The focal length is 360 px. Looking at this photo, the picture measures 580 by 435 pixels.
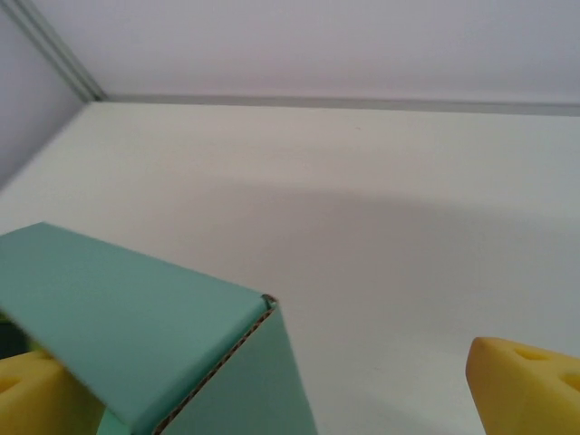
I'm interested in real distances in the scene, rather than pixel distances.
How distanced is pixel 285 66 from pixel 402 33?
0.522 ft

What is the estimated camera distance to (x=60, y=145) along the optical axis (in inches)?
23.01

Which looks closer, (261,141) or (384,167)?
(384,167)

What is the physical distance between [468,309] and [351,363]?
9.3 centimetres

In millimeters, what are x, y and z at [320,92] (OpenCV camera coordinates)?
(38, -165, 470)

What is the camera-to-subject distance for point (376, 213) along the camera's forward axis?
32.5cm

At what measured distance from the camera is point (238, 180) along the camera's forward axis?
1.329 ft

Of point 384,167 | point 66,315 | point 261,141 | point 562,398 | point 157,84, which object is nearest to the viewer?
point 562,398

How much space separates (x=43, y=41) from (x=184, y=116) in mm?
313

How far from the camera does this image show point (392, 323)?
26.4cm

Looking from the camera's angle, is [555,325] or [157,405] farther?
[555,325]

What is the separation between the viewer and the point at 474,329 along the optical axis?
246mm

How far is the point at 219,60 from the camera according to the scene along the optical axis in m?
0.513

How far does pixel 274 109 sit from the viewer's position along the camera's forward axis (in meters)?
0.467

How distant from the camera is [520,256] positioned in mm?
266

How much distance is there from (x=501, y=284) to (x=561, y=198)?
94mm

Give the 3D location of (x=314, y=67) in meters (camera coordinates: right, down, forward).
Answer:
(0.029, -0.194, 0.459)
